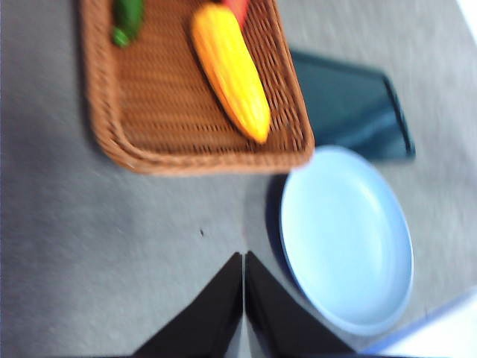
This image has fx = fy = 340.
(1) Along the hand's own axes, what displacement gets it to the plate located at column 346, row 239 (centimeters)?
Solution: 12 cm right, 13 cm down, 24 cm forward
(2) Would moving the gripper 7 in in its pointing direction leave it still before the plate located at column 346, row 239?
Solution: yes
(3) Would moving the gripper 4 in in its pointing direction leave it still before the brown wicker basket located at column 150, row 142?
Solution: yes
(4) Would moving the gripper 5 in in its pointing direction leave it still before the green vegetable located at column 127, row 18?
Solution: yes
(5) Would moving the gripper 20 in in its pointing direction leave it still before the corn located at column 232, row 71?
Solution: no
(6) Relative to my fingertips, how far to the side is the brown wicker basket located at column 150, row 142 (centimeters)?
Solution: 8 cm left
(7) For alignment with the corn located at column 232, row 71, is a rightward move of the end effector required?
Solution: no
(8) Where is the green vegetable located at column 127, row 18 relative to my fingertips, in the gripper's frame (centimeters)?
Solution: 10 cm left, 10 cm up, 21 cm forward
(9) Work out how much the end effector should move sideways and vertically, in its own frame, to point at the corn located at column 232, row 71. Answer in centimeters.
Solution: 1 cm left, 5 cm up
